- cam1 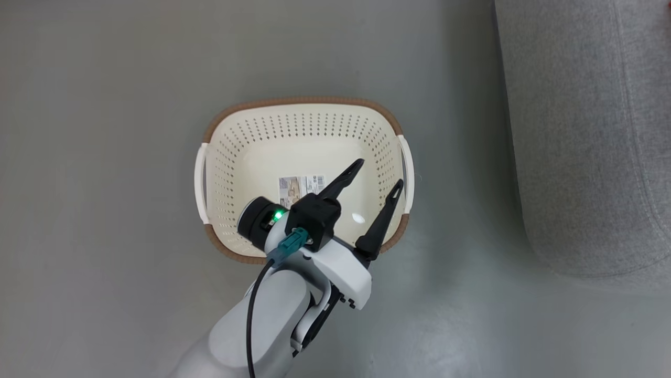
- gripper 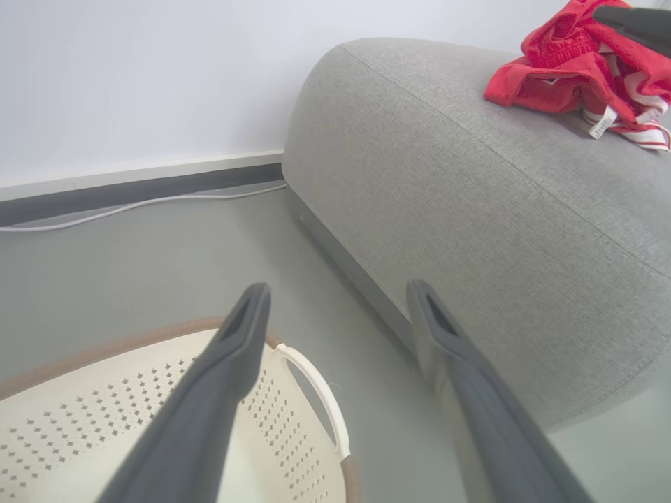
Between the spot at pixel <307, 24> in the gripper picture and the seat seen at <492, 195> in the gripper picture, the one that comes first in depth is the seat seen at <492, 195> in the gripper picture.
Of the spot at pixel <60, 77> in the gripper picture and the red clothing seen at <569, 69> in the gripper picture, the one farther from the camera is the spot at pixel <60, 77> in the gripper picture.
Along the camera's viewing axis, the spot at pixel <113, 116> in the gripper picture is twenty-one inches out.
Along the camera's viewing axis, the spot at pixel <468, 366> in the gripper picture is three inches out.
